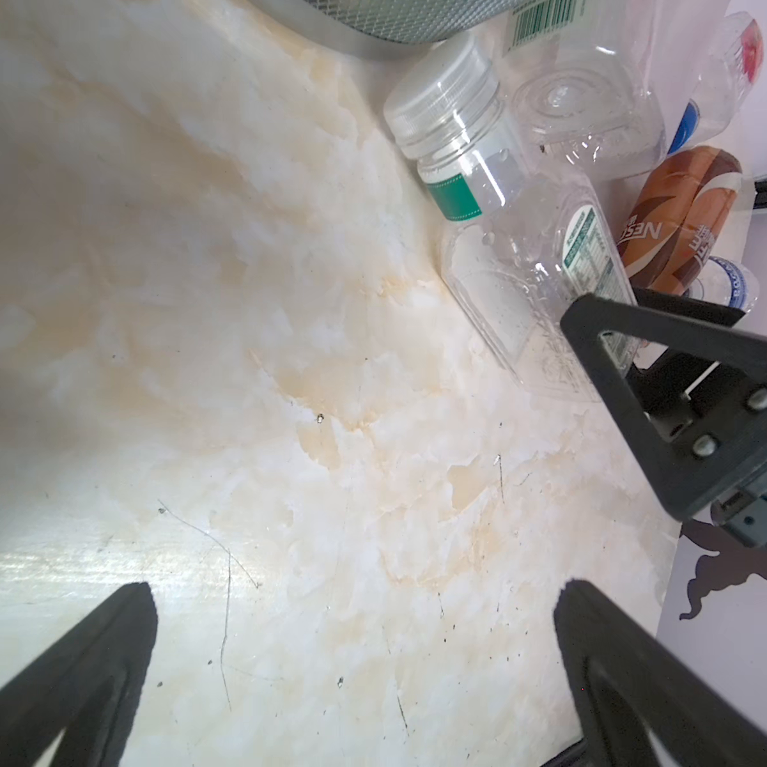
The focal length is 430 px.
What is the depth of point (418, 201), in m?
0.198
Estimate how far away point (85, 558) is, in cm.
12.9
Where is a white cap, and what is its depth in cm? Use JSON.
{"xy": [441, 97], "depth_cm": 16.0}
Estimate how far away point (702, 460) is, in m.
0.147
